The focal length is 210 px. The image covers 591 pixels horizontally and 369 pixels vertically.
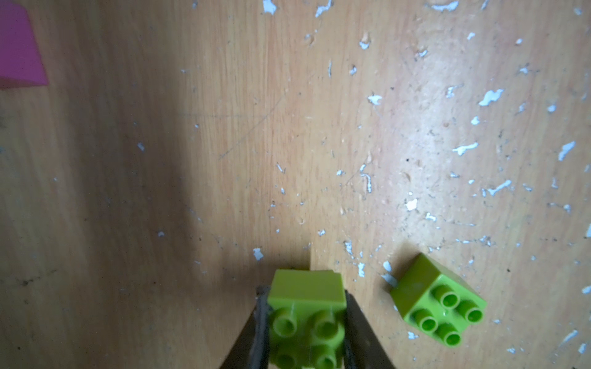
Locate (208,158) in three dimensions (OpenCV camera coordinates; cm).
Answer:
(-4.9, -1.4, 10.8)

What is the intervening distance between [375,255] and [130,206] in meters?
0.139

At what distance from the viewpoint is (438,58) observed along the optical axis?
0.321 feet

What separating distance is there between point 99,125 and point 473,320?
21.0 cm

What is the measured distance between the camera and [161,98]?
10.2cm

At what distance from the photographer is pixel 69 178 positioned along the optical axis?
0.111 meters

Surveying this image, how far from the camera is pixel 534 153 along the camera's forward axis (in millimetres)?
107

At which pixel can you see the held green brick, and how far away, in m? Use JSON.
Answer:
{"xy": [307, 287], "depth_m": 0.086}

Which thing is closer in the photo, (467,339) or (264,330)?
(264,330)

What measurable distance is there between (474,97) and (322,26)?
80mm

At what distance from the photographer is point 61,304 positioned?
0.418 ft

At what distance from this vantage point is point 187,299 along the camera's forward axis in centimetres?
12.6

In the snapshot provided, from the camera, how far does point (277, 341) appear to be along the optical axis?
79mm

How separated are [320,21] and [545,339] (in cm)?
22.4

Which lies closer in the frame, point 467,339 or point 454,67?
point 454,67

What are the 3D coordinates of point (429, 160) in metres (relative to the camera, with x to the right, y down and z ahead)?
(0.066, -0.013, 0.108)

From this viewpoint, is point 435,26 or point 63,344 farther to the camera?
point 63,344

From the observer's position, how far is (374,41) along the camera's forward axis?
0.316 ft
